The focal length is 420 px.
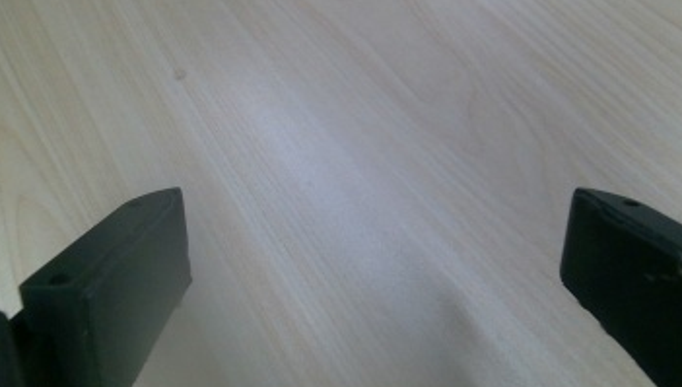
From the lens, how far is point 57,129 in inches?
7.12

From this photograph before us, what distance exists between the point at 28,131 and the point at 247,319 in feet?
0.428

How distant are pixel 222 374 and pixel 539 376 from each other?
10.4cm

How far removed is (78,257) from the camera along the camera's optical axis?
0.067 m

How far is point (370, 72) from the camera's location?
0.188m

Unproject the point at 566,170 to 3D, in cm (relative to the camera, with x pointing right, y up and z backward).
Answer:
(8.9, 0.9, -16.7)

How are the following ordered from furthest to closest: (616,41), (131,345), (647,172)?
(616,41) > (647,172) > (131,345)

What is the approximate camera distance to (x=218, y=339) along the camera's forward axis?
14.6 cm

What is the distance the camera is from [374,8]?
0.663ft

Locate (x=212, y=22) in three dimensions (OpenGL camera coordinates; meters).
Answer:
(-0.063, 0.084, -0.202)

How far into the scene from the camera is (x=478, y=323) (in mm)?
146

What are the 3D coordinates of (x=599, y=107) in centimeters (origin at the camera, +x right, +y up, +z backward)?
(10.9, 3.6, -17.7)

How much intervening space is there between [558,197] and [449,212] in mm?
43

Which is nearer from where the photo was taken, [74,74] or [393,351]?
[393,351]

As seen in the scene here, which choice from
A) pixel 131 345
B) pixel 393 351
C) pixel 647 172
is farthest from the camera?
pixel 647 172

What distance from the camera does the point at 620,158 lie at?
0.551 ft

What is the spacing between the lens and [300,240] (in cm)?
15.9

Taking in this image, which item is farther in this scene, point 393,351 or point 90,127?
point 90,127

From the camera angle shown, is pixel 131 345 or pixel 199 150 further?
pixel 199 150

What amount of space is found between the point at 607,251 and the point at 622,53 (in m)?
0.148

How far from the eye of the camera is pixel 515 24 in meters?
0.196

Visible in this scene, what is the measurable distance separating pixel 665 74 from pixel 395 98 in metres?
0.119

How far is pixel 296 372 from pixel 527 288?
0.278 ft
